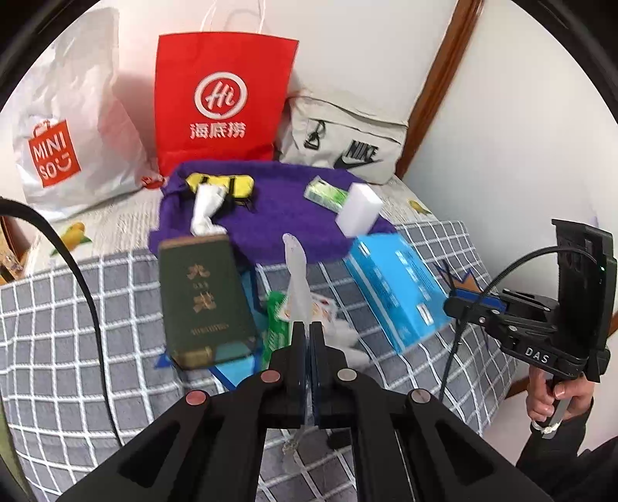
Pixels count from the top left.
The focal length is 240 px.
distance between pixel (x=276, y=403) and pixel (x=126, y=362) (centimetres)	21.3
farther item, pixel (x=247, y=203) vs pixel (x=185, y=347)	pixel (x=247, y=203)
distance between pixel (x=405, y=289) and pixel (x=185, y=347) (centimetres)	24.1
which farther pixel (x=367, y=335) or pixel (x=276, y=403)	pixel (x=367, y=335)
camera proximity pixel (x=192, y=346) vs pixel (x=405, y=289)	pixel (x=192, y=346)
